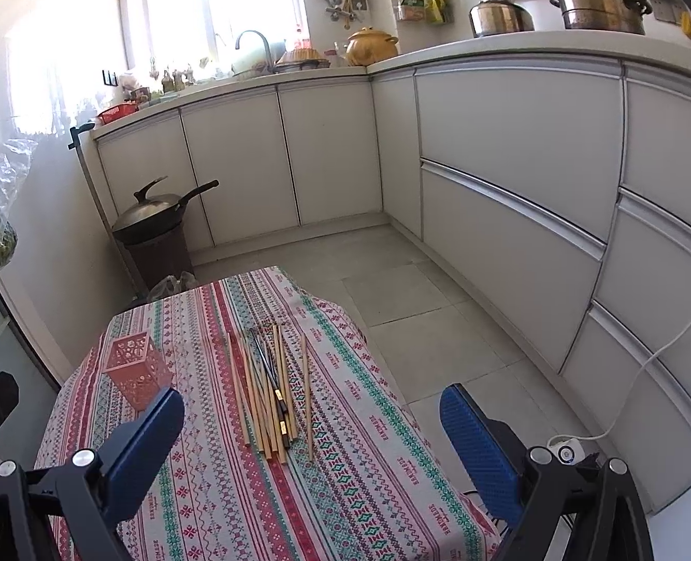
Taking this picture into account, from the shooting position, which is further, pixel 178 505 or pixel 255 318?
pixel 255 318

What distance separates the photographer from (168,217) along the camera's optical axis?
3.179 feet

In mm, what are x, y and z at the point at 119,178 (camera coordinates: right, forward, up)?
(-932, 1046, 454)

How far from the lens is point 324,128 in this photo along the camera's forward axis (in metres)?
1.231

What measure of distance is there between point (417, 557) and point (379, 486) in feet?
0.317

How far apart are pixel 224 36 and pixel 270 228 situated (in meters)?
1.231

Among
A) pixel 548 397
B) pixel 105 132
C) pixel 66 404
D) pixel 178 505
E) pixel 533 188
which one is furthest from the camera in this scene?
pixel 105 132

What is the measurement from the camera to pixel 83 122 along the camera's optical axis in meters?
0.828

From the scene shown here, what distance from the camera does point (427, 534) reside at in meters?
0.240

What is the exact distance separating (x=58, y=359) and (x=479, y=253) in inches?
43.30

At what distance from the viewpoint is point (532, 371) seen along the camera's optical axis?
70.8 centimetres

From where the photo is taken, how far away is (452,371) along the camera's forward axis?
2.475ft

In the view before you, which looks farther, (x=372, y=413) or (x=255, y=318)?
(x=255, y=318)

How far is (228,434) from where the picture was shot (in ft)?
1.194

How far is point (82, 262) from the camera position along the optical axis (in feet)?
2.593

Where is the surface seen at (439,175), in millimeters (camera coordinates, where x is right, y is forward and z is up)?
(300, 941, 331)

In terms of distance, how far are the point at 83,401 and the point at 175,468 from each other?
27.2 cm

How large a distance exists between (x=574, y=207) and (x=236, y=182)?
119.2cm

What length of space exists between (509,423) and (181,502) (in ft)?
2.148

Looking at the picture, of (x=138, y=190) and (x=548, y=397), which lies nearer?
(x=548, y=397)

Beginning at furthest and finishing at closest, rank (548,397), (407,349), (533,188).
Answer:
1. (407,349)
2. (548,397)
3. (533,188)

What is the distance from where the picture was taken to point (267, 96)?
1099 millimetres

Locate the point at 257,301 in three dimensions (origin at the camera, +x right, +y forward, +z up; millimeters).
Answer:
(-176, 621, -41)
